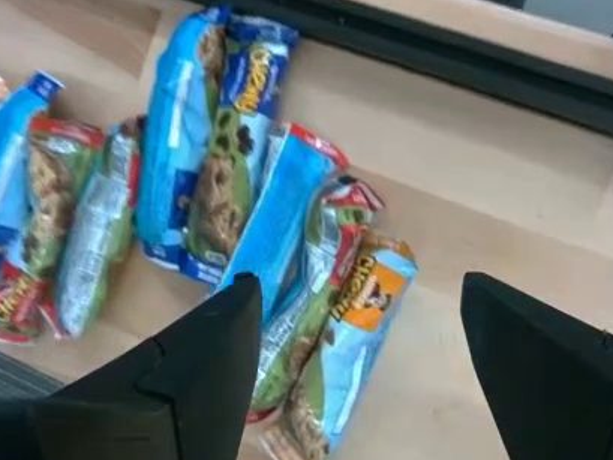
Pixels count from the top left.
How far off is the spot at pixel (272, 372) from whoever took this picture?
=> Estimated at 23.4 centimeters.
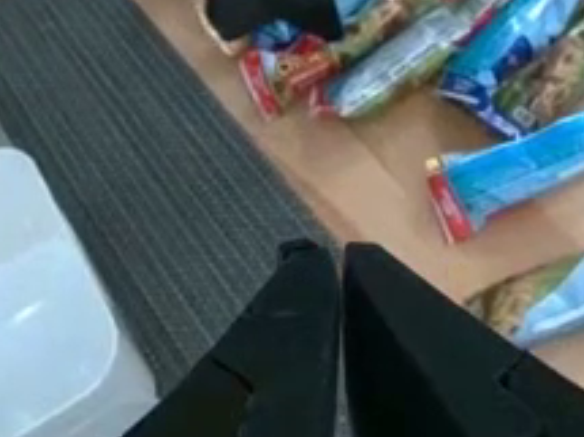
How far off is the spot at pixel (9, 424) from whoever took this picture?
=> Estimated at 43.5 centimeters.
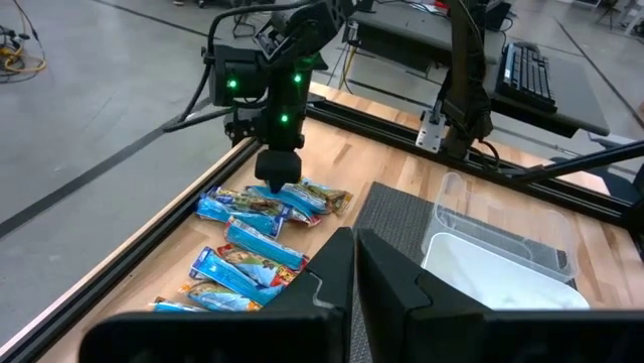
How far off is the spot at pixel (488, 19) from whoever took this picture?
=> Estimated at 103.1 centimeters.
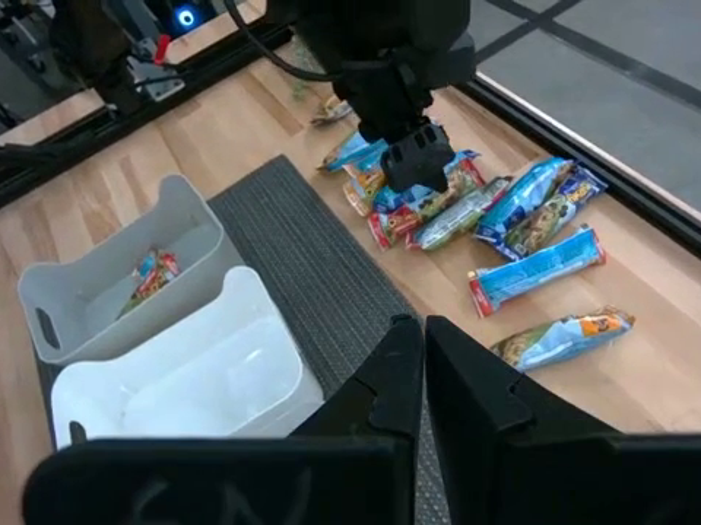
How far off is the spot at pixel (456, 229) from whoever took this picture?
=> Estimated at 47.0 centimeters.
